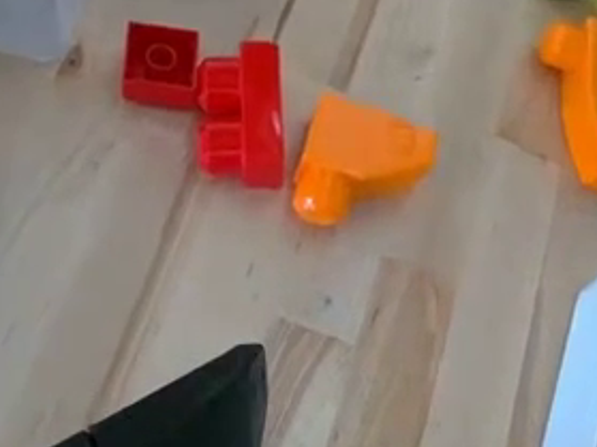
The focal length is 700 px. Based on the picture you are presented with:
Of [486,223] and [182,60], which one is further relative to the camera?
[486,223]

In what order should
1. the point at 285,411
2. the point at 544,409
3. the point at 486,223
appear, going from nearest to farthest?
1. the point at 285,411
2. the point at 544,409
3. the point at 486,223

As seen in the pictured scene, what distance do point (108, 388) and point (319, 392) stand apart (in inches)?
3.58

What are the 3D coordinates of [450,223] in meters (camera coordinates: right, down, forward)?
(0.081, 0.000, 0.361)

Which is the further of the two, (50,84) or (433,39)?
(433,39)

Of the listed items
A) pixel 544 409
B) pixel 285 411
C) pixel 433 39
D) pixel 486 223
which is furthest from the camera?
pixel 433 39

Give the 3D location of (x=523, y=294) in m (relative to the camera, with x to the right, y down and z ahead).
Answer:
(0.120, 0.038, 0.356)

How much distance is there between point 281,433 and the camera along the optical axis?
1.025ft

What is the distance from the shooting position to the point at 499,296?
1.157 feet

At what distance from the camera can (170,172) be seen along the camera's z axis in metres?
0.343

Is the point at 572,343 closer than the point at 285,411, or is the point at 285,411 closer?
the point at 285,411

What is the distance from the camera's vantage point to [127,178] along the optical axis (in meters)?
0.338

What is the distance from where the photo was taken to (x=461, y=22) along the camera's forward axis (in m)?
0.406

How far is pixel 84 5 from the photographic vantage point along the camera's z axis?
0.364 metres

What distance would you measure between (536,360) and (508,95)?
155 mm

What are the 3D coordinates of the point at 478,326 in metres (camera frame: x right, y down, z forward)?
(0.092, 0.053, 0.345)

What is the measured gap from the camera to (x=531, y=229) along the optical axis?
36.9cm

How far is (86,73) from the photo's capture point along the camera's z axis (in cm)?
35.2

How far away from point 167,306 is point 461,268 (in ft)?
0.479

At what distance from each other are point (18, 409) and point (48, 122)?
0.128 meters

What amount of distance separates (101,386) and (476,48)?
0.890 ft

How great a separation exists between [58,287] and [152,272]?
1.53 inches

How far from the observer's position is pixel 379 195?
0.350 metres
